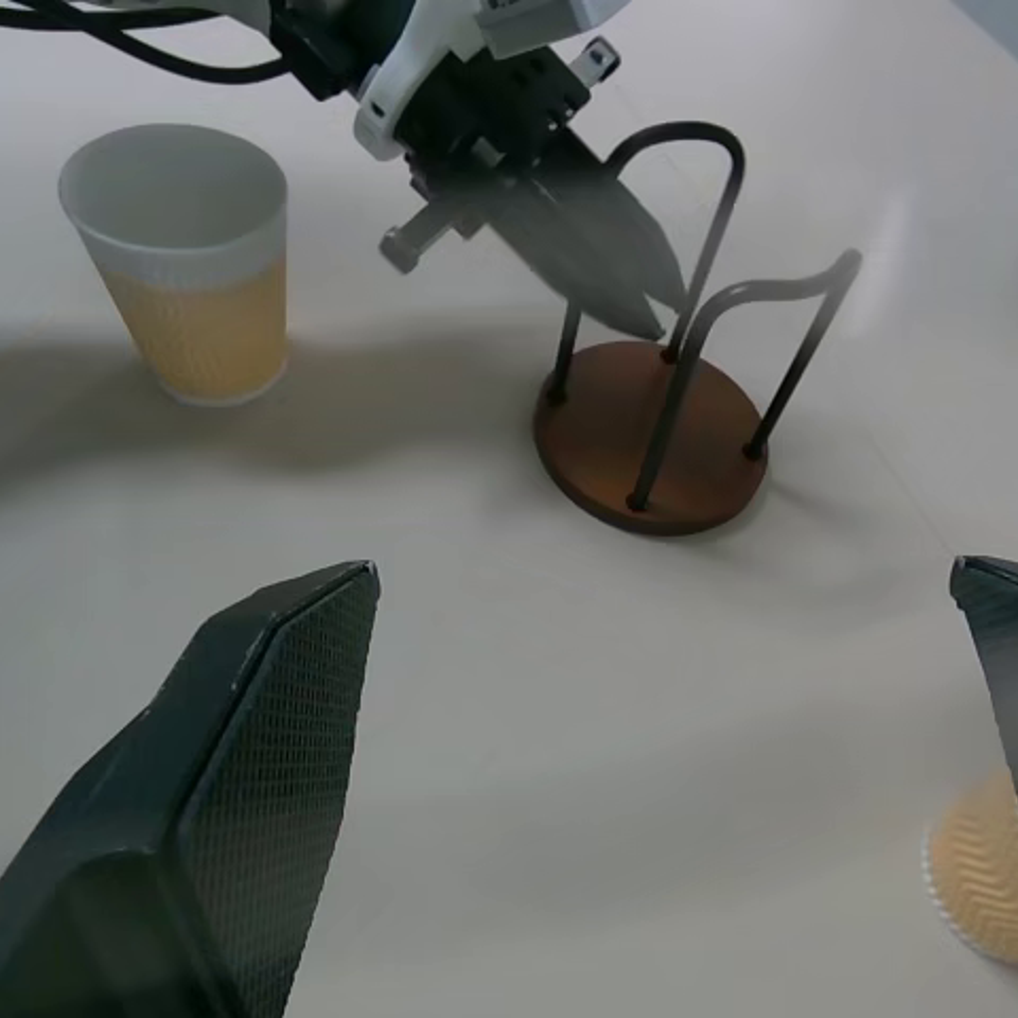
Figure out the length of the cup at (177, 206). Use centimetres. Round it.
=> 10 cm
